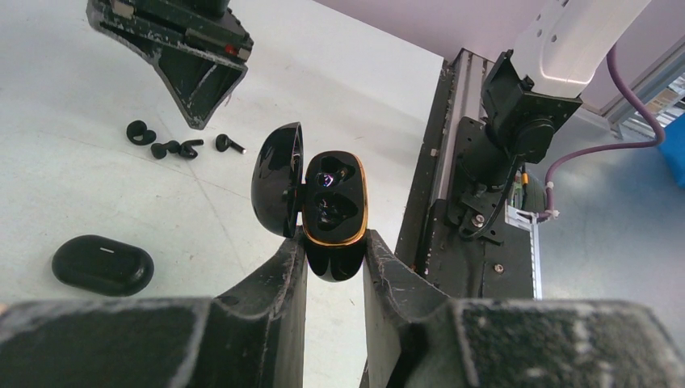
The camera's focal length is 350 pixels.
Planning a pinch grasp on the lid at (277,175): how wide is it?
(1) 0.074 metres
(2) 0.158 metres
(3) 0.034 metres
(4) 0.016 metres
4
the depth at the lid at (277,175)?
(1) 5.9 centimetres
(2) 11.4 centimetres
2
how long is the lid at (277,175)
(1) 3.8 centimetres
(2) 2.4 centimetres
1
